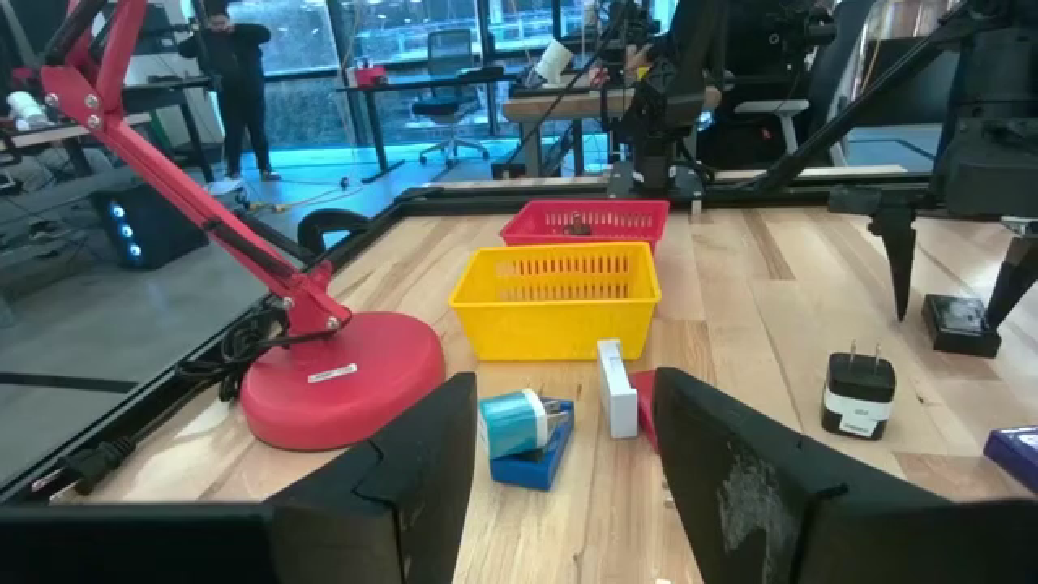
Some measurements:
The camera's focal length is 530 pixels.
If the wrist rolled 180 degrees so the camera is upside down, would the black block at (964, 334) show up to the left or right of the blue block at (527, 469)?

Left.

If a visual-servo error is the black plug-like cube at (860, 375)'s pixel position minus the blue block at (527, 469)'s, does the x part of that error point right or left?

Right.

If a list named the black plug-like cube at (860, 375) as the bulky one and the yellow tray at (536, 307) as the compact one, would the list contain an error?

Yes.

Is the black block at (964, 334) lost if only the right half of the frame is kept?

No.

